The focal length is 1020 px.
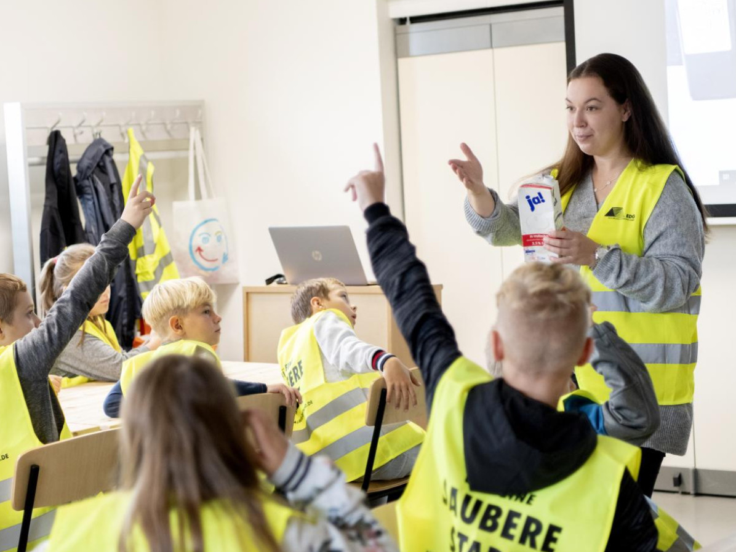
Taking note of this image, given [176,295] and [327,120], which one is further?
[327,120]

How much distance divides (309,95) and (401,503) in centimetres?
408

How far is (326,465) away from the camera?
51.9 inches

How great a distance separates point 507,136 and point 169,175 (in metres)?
2.02

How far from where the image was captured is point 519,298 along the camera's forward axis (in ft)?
4.84

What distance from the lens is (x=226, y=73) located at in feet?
18.6

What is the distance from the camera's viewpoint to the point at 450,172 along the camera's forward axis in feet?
16.7

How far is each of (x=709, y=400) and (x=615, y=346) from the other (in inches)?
108

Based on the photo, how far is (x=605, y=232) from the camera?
2220 mm

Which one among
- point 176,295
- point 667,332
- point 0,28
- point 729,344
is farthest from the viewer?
point 0,28

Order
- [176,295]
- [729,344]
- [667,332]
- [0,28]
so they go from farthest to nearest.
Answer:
[0,28] > [729,344] > [176,295] > [667,332]

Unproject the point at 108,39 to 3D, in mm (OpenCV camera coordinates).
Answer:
(-1410, -1284, 5558)

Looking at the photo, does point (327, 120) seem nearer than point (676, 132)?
No

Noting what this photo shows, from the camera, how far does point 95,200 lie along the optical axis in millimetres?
4937

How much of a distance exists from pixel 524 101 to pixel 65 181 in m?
2.25

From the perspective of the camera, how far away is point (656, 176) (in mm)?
2177

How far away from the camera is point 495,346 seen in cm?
152

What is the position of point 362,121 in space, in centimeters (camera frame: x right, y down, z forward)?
(-3, -80, 528)

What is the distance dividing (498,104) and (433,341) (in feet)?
12.0

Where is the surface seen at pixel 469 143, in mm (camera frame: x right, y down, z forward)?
(514, -671, 5153)

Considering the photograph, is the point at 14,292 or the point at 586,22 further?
the point at 586,22

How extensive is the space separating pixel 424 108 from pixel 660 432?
3.37m

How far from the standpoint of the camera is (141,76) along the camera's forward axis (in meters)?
5.75
